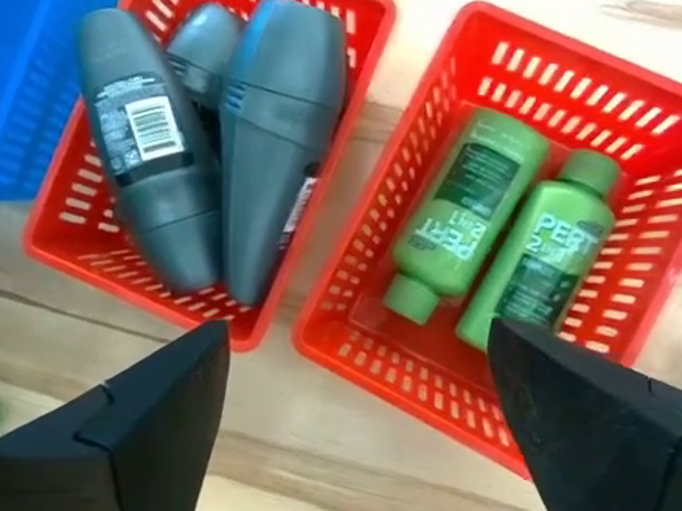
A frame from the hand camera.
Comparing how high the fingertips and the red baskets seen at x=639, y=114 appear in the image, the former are lower.
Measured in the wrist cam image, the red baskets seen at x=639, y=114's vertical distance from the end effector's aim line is 1.6 inches up.
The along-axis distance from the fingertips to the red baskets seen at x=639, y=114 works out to 4.6 inches.
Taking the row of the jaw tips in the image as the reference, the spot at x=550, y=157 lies above it.
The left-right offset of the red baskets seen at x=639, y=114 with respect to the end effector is 4.7 inches to the right.
